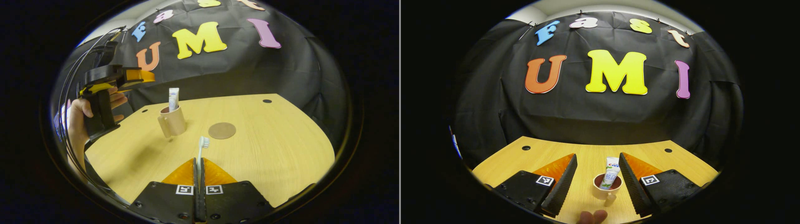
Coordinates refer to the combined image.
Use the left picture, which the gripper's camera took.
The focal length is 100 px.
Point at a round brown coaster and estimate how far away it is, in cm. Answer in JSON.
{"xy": [221, 130], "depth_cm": 31.1}
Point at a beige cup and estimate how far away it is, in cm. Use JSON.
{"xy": [173, 121], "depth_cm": 29.9}
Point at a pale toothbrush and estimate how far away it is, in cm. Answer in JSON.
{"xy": [202, 146], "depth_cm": 15.4}
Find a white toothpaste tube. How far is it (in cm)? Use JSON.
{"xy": [173, 99], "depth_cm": 29.2}
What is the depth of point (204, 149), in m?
0.25
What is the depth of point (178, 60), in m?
0.63
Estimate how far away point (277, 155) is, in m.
0.17
